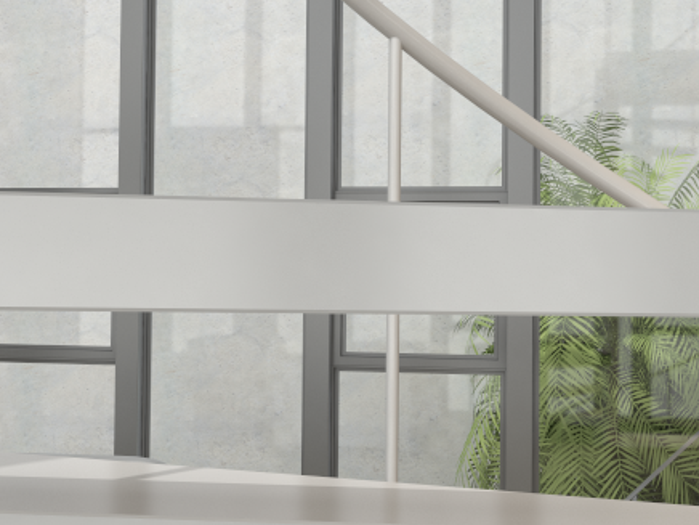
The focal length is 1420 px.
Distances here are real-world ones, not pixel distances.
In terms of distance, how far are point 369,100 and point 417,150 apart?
33 centimetres

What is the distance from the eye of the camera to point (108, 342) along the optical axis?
6.83 metres

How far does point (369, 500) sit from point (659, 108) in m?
5.68

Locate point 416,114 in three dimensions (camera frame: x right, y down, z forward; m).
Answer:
(0.31, -0.69, 6.64)

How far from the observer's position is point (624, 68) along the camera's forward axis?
651 centimetres

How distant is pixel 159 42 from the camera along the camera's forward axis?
6.82 metres

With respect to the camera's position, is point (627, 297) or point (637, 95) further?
point (637, 95)

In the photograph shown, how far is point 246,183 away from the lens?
675cm

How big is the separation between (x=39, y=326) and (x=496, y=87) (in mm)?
2475

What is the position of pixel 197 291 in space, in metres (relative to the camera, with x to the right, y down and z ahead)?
(-0.08, 0.01, 0.73)

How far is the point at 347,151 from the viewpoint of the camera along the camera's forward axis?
668 cm

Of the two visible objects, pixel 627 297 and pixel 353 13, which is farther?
pixel 353 13

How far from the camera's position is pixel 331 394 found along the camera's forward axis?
662 cm

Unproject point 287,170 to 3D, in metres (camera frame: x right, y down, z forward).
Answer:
(-0.29, -0.43, 6.72)

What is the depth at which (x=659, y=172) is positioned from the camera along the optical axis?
6.48 m

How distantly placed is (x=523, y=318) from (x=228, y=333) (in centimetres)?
138

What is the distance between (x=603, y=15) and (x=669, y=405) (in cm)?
177

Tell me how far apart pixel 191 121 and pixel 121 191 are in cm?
48

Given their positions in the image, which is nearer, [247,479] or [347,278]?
[347,278]

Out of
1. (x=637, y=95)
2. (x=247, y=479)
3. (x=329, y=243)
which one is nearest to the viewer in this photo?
(x=329, y=243)

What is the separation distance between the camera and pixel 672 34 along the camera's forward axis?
648 centimetres

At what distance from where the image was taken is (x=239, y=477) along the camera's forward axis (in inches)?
45.2

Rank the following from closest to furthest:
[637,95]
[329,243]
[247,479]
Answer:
[329,243]
[247,479]
[637,95]
